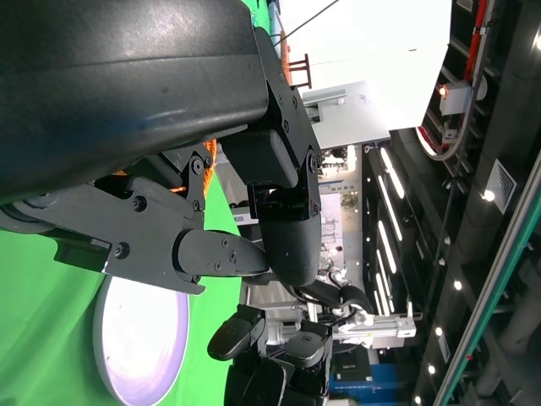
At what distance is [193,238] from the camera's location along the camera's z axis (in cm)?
10.6

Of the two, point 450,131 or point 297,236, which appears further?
point 450,131

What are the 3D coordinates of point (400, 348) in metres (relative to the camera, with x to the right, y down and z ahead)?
(2.199, 2.573, 5.837)

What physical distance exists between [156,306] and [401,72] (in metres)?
2.04

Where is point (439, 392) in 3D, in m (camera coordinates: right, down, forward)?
(2.639, 3.034, 5.280)

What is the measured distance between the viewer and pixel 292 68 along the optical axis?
119.3 cm

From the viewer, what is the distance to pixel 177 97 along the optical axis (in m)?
0.07

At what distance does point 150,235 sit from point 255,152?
0.145 ft

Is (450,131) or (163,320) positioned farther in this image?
(450,131)

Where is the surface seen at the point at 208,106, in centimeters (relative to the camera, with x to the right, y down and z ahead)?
(-1.5, -2.2, 7.4)

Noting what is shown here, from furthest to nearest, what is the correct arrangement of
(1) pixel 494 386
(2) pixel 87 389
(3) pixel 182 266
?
(1) pixel 494 386
(2) pixel 87 389
(3) pixel 182 266

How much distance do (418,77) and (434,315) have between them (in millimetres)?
4802

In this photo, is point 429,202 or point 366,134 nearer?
point 366,134

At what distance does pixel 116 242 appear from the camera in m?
0.08

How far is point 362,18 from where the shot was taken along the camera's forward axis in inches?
69.82

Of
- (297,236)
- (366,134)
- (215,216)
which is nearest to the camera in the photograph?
(297,236)

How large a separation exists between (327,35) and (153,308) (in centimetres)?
182.1

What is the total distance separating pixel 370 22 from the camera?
178.8 cm

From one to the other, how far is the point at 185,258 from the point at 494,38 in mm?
4520

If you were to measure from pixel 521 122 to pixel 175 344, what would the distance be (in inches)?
157.55

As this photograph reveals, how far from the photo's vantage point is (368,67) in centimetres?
196.7

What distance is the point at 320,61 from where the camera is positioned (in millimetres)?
1939

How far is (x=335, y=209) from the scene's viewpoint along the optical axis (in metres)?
5.42
